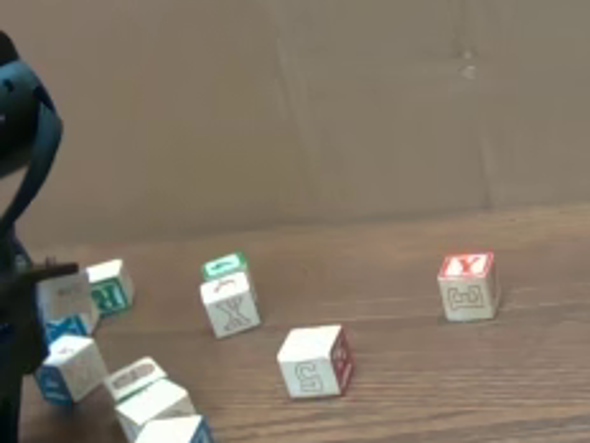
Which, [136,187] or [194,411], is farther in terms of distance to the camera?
[136,187]

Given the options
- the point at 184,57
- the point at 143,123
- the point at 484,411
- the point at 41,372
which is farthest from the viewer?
the point at 143,123

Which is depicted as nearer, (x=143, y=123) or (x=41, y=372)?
(x=41, y=372)

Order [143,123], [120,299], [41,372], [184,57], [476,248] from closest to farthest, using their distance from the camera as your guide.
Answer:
[41,372] < [476,248] < [120,299] < [184,57] < [143,123]

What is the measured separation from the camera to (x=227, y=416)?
18.72 inches

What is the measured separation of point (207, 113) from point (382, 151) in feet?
0.51

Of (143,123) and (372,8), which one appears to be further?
(143,123)

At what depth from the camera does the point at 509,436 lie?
38.4 cm

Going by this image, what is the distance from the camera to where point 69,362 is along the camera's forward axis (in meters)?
0.54

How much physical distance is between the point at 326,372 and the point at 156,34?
1.193ft

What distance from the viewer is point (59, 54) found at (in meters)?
0.75

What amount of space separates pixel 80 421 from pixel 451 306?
0.767 feet

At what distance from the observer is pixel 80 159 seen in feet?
2.61

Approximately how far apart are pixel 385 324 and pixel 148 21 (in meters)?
0.34

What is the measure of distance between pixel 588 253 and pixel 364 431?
208mm

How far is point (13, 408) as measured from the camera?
17.52 inches

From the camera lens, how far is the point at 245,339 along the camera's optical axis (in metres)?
0.55

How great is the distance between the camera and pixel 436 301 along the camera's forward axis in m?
0.52

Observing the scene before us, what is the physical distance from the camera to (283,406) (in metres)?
0.47

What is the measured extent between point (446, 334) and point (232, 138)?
30.0 centimetres

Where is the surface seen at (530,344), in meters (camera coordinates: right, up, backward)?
(0.133, -0.070, -0.450)

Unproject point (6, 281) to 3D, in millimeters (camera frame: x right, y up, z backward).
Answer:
(-143, -31, -445)

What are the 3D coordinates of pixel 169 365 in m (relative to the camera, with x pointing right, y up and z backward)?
(-0.079, -0.093, -0.551)
